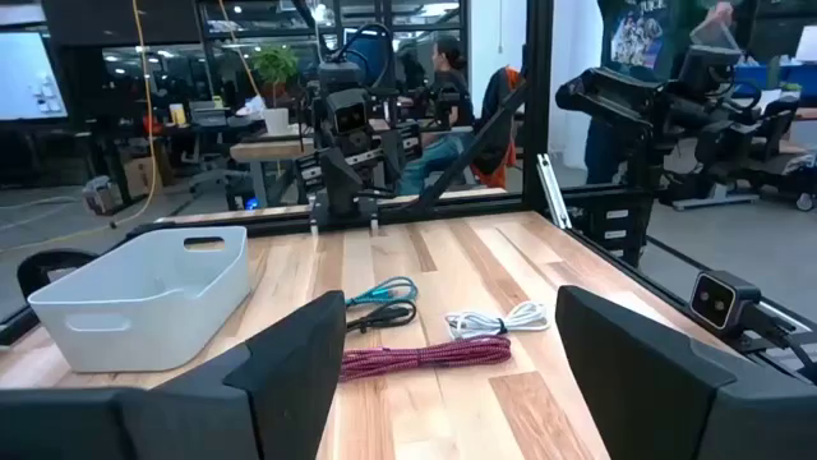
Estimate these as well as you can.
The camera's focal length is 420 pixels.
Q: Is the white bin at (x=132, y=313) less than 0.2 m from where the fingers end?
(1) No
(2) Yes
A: (1)
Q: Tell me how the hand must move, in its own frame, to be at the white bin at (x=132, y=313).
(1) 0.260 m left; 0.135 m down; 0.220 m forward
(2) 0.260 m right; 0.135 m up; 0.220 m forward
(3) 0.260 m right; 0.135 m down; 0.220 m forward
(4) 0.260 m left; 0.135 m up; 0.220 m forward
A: (1)
